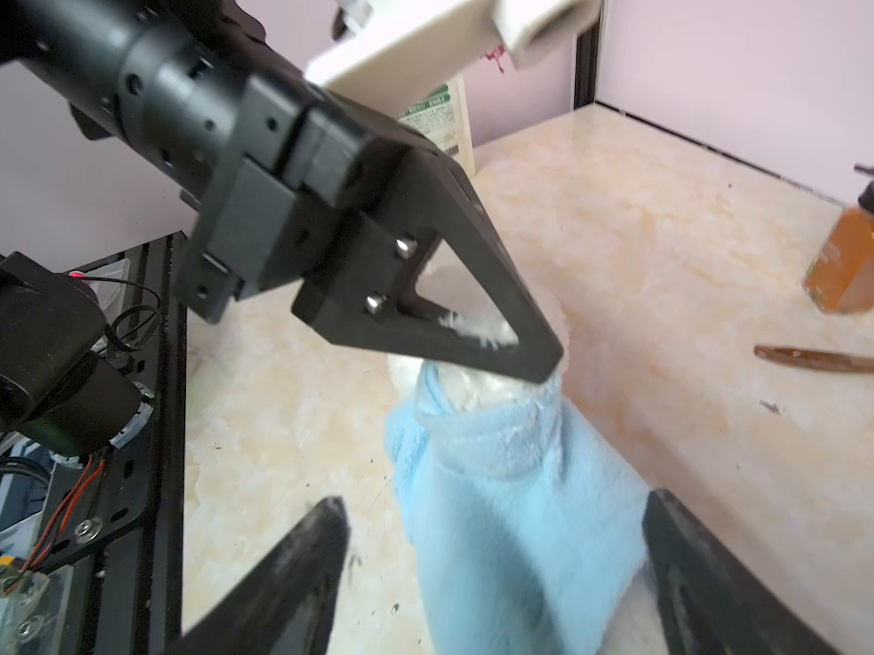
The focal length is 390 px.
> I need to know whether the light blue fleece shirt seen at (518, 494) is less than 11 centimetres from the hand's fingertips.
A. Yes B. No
A. Yes
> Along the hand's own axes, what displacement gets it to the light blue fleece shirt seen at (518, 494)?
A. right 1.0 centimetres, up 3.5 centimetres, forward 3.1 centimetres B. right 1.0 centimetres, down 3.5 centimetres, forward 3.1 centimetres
B. right 1.0 centimetres, down 3.5 centimetres, forward 3.1 centimetres
